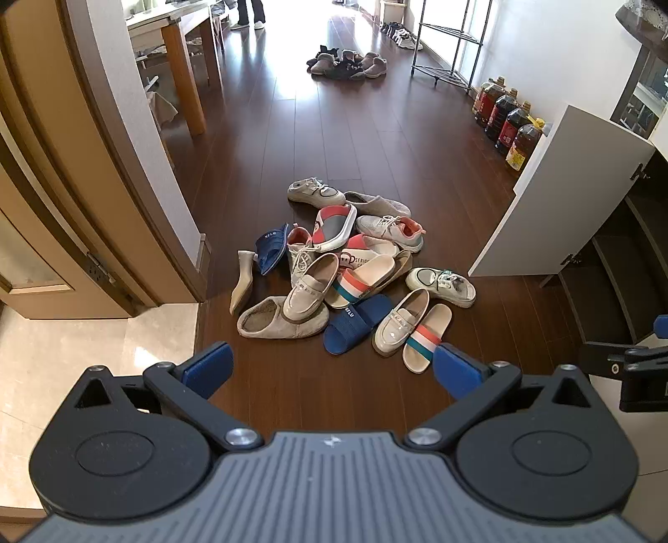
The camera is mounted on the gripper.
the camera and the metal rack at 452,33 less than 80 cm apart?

no

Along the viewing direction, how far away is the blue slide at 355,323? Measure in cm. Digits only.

88.8

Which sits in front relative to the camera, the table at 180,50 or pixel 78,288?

pixel 78,288

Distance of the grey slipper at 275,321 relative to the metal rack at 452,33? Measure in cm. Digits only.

216.5

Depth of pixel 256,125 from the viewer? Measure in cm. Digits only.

152.0

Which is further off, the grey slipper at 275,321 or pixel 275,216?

pixel 275,216

